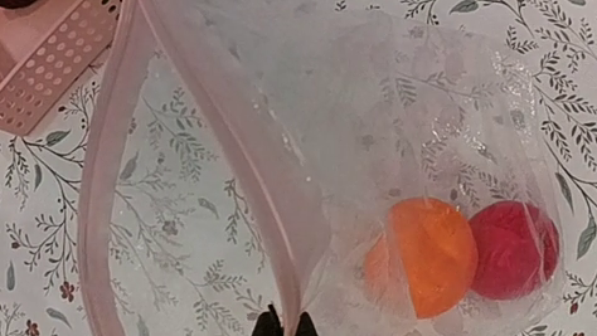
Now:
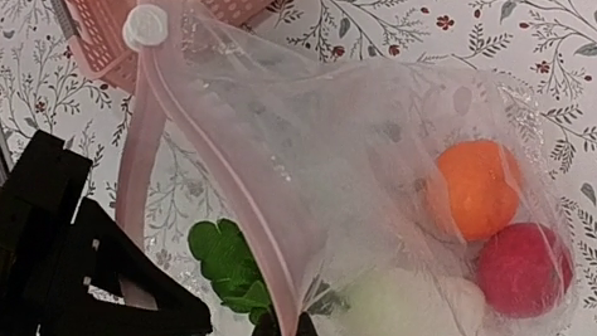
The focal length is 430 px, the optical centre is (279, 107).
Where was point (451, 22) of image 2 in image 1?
[312, 4]
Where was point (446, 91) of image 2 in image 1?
[311, 75]
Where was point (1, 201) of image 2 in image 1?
moved
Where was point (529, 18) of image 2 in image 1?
out of view
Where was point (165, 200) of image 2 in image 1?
[59, 233]
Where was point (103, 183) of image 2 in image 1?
[4, 225]
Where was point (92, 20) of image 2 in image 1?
out of view
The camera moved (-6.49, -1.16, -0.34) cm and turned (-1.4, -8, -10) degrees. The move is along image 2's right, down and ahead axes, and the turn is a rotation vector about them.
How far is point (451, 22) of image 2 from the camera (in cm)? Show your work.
Same point in image 1: (312, 4)
Lens distortion: too large to triangulate
Depth ≈ 39.1 cm
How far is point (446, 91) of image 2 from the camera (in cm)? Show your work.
Same point in image 1: (311, 75)
Lens distortion: too large to triangulate
Depth ≈ 36.2 cm
